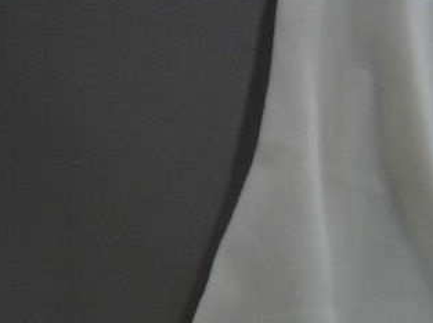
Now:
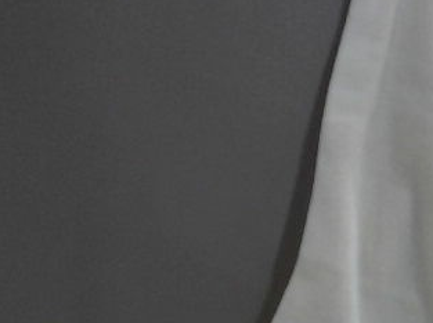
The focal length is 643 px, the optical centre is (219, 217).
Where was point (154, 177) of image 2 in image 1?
[102, 61]
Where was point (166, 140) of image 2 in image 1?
[113, 20]
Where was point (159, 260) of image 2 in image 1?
[112, 151]
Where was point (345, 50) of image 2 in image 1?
out of view
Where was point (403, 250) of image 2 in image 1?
[365, 133]
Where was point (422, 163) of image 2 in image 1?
[382, 41]
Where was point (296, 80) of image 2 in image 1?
out of view
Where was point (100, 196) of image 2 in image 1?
[45, 84]
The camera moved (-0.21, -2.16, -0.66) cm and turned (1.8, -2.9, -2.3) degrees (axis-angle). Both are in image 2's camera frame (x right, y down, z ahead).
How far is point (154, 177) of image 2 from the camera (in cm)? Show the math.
In image 1: (102, 61)
Lens distortion: small
Without the rotation = (102, 61) rotated by (-1.8, 2.9, 2.3) degrees = (142, 79)
Disparity in y = 79 − 177 = -98 px
Pixels from centre = 79 − 217 = -138 px
Depth = (focal length × move down − pixels from centre × move ahead) ÷ disparity = (643 × (-2.16) − (-138) × (-0.66)) ÷ (-98) = (-1388.88 − 91.08) ÷ (-98) = -1479.96 ÷ (-98) = 15.1 cm
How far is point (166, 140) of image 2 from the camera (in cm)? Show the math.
In image 1: (113, 20)
Lens distortion: small
Without the rotation = (113, 20) rotated by (-1.8, 2.9, 2.3) degrees = (154, 40)
Disparity in y = 40 − 140 = -100 px
Pixels from centre = 40 − 217 = -177 px
Depth = (focal length × move down − pixels from centre × move ahead) ÷ disparity = (643 × (-2.16) − (-177) × (-0.66)) ÷ (-100) = (-1388.88 − 116.82) ÷ (-100) = -1505.7 ÷ (-100) = 15.1 cm
